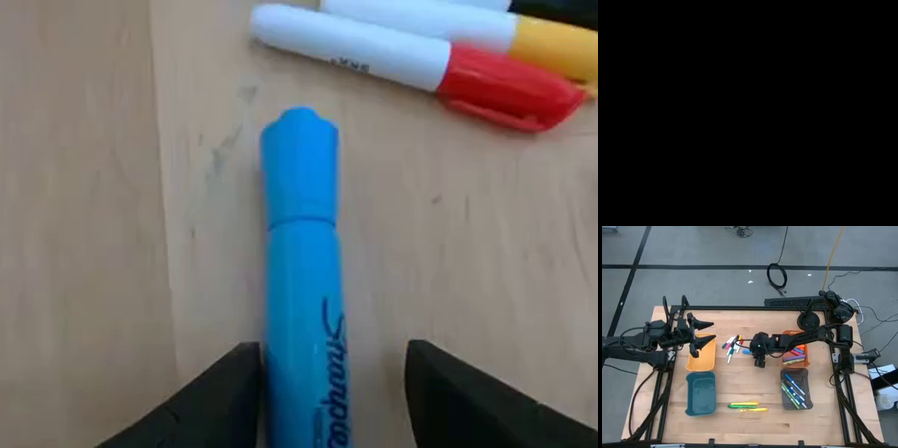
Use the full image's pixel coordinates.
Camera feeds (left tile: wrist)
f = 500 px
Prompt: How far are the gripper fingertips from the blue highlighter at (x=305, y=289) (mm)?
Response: 24

